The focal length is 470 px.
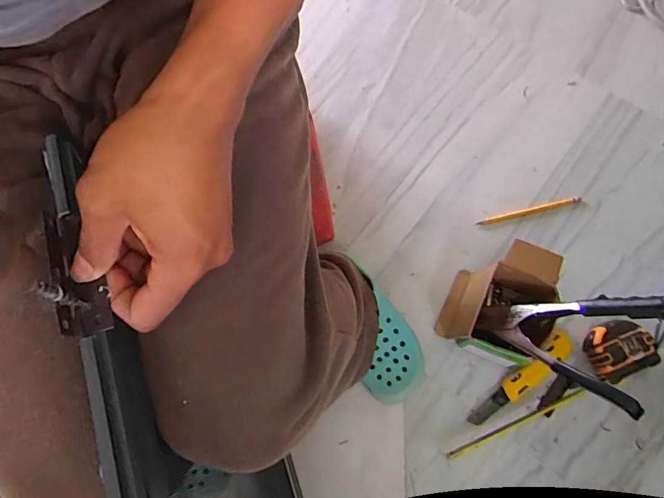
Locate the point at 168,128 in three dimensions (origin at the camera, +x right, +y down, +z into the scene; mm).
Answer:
(-74, -55, 211)

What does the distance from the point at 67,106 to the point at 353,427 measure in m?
0.579

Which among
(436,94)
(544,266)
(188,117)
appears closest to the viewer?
(188,117)

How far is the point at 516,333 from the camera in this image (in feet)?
2.231

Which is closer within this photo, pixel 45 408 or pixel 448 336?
pixel 45 408

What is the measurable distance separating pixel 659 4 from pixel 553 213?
603 mm

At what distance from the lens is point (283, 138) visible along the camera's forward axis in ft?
1.080

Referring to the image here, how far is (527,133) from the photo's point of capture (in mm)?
881

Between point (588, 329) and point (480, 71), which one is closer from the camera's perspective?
point (588, 329)

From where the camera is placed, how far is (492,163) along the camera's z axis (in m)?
0.855

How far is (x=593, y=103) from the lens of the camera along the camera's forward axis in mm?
906

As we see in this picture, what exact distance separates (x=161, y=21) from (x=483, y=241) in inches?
25.05

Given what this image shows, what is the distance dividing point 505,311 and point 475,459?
0.228 m

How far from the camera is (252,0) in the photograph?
0.681 feet

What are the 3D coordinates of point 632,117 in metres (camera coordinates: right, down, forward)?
(0.572, -0.250, 0.894)

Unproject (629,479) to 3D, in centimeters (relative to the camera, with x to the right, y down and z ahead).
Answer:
(43.8, 34.1, 69.2)

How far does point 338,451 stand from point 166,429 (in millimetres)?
480

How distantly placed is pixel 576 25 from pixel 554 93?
154 millimetres

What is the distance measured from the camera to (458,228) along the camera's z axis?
2.685 ft

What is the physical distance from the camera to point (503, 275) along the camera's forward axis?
76.0cm

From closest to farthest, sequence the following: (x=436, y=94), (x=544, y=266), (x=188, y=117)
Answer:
(x=188, y=117) < (x=544, y=266) < (x=436, y=94)

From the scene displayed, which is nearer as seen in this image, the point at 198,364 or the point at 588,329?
the point at 198,364

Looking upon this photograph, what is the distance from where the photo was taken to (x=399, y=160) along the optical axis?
841 mm
